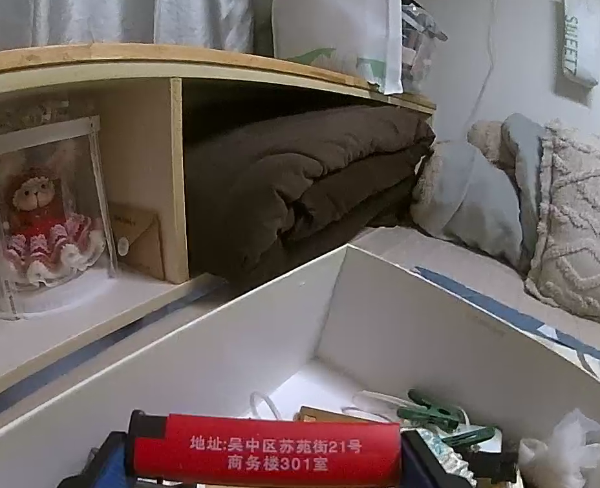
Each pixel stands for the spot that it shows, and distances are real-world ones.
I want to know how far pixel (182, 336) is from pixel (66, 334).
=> 25.1 cm
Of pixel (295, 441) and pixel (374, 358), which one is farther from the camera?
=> Pixel (374, 358)
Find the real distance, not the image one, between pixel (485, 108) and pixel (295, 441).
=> 128.1 cm
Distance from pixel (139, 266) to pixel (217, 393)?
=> 30.7 cm
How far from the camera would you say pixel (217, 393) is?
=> 22.5 cm
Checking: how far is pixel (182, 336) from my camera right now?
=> 17.6 cm
